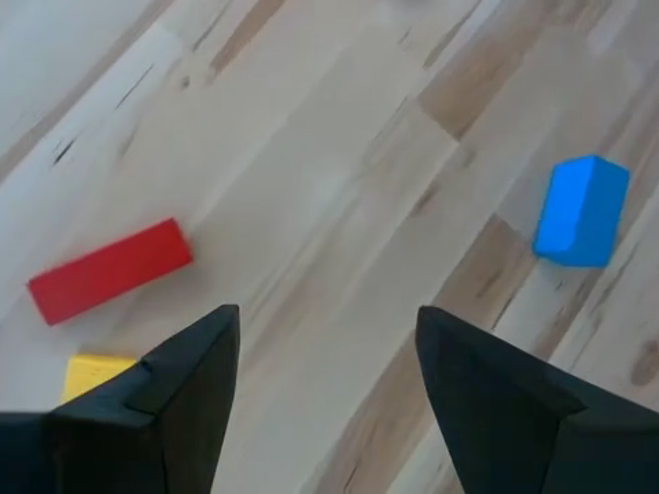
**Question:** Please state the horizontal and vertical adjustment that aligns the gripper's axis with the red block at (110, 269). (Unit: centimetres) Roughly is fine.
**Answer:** Left by 10 cm, then down by 3 cm.

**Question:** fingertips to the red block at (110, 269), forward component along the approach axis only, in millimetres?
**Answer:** Roughly 104 mm.

